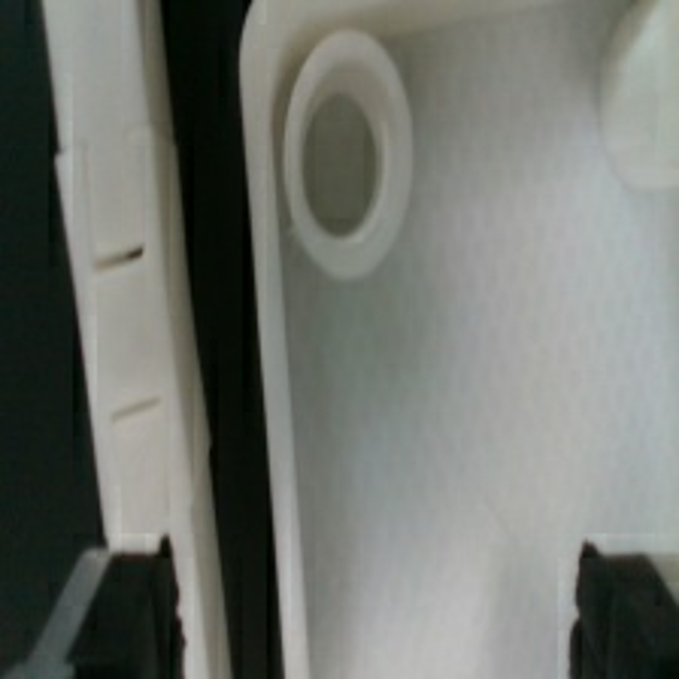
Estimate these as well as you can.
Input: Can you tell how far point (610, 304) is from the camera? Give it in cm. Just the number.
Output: 16.1
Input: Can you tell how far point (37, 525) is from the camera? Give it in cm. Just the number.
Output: 14.1
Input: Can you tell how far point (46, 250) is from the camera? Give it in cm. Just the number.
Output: 13.6
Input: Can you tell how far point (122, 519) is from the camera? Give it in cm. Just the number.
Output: 11.9
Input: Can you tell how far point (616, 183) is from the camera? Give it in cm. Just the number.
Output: 15.8
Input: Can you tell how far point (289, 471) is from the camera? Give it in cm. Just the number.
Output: 15.0
